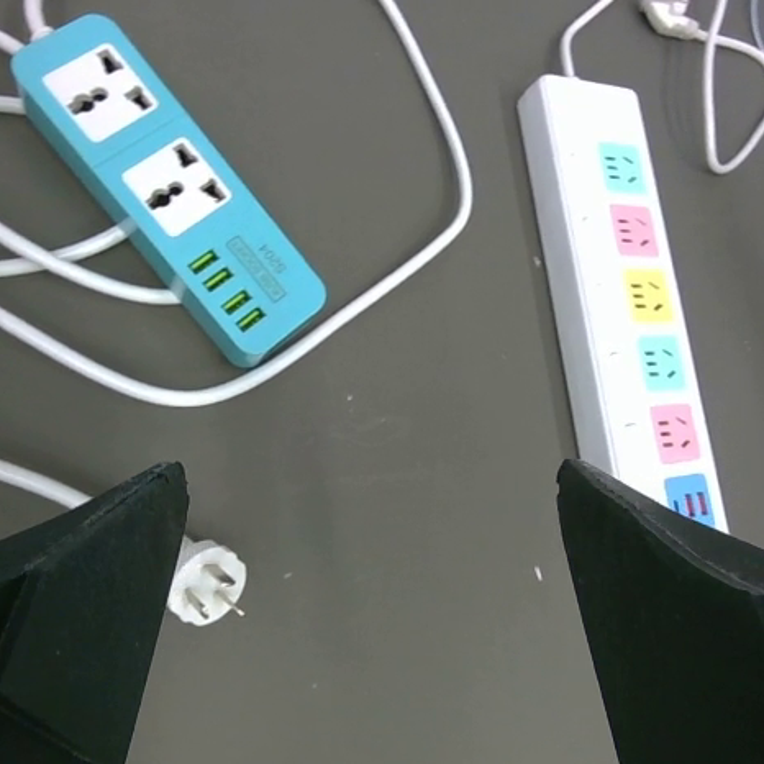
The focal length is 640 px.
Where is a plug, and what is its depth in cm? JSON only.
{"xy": [210, 581], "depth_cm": 25.7}
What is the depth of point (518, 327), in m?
0.38
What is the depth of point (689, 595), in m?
0.09
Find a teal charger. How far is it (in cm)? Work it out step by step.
Location: (97, 99)
Edge pixels: (45, 36), (288, 337)
Size in the image = √((288 − 45)² + (337 − 36)²) = 387 px
True size ≈ 15.9 cm
Depth = focal length × true size ÷ size in the image = 640 × 15.9 ÷ 387 = 26.3 cm
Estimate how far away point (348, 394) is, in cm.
32.9
